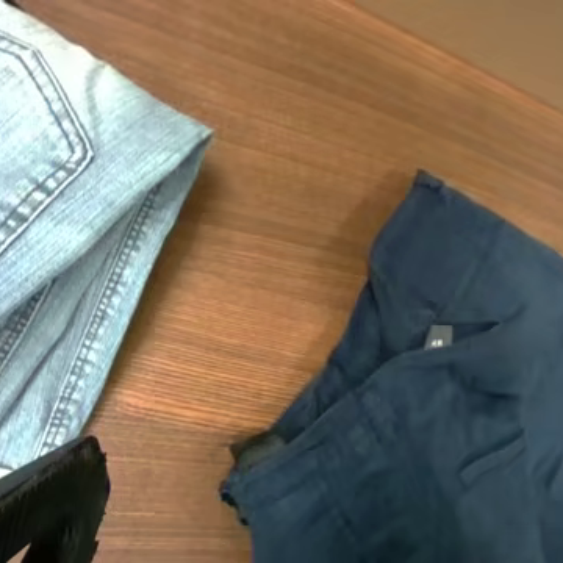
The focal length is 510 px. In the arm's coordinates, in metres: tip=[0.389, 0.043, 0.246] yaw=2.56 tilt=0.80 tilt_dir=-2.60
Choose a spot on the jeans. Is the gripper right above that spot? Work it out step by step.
Jeans: pixel (27, 161)
Going straight down, the gripper lands at: (187, 426)
Error right in the image ≈ -0.097 m
Error up in the image ≈ 0.128 m
Image right, in the arm's axes = (cos(yaw), sin(yaw)) = (cos(2.56), sin(2.56)) = (-0.836, 0.549)
Image up, in the arm's axes = (-sin(yaw), cos(yaw)) = (-0.549, -0.836)
Move = error right * image right + error up * image up = -0.097 * (-0.836, 0.549) + 0.128 * (-0.549, -0.836) = (0.011, -0.160) m
Target = tip + move = (0.389, 0.043) + (0.011, -0.160) = (0.400, -0.117) m
Distance to move = sqrt(0.011^2 + (-0.160)^2) = 0.160 m
Lined up (within 0.02 m)? 0.160 >= 0.02, so no
